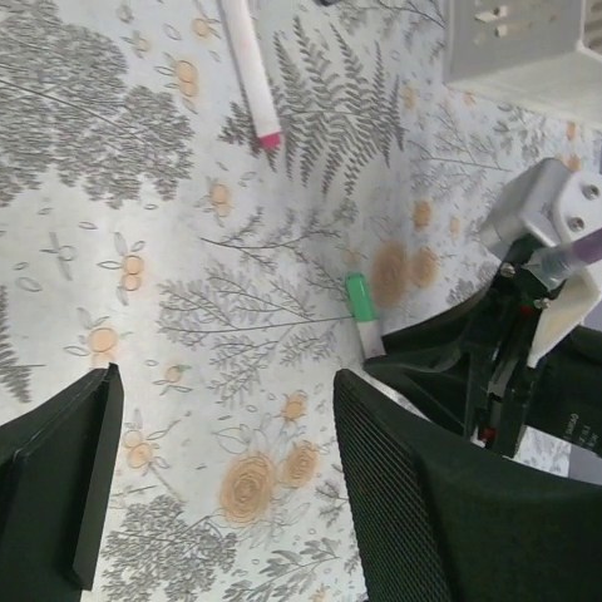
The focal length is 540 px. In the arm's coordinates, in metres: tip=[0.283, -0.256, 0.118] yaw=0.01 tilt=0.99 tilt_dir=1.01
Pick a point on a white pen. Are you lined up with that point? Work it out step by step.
White pen: pixel (250, 68)
Where the gripper would land if lowered straight down: (68, 331)
Error right in the picture: about 0.093 m
Error up in the picture: about 0.127 m
Picture right, in the arm's axes = (cos(yaw), sin(yaw)) = (cos(0.01), sin(0.01)) = (1.000, 0.010)
Picture up, in the arm's axes = (-sin(yaw), cos(yaw)) = (-0.010, 1.000)
Move = error right * picture right + error up * picture up = 0.093 * (1.000, 0.010) + 0.127 * (-0.010, 1.000) = (0.092, 0.128) m
New position = tip + move = (0.283, -0.256) + (0.092, 0.128) = (0.375, -0.128) m
Distance to move = sqrt(0.092^2 + 0.128^2) = 0.158 m
Lined up (within 0.02 m)? 0.158 >= 0.02, so no
